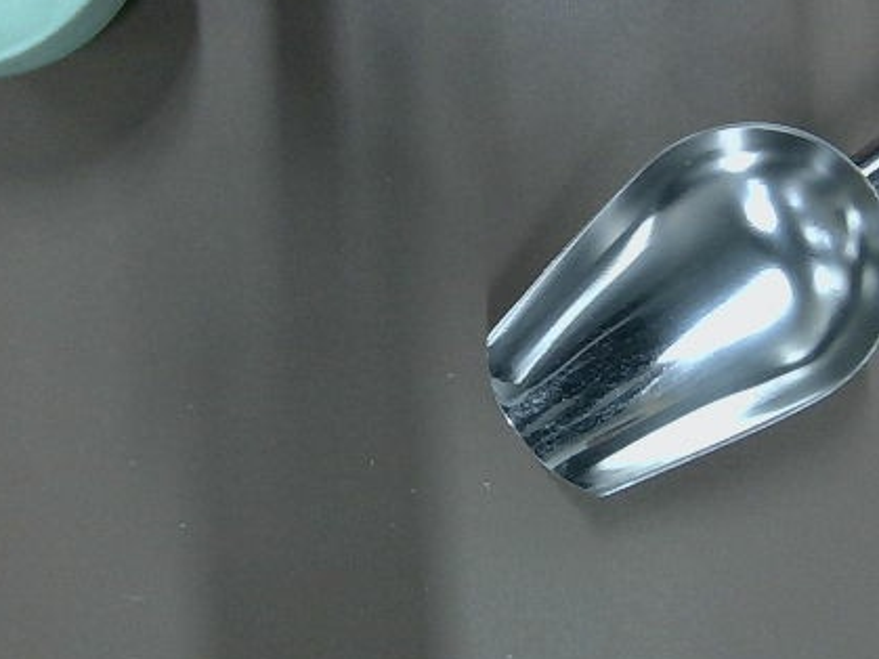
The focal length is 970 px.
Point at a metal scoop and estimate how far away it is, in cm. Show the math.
Location: (729, 288)
Opposite edges: (769, 125), (878, 343)
Size in the image = √((878 - 769)² + (343 - 125)²) = 244 px
Actual size ≈ 7.9 cm
Depth = focal length · actual size / size in the image = 970 · 7.9 / 244 = 31.4 cm
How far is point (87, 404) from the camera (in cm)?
36.6
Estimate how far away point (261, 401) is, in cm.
36.3
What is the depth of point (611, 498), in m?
0.355
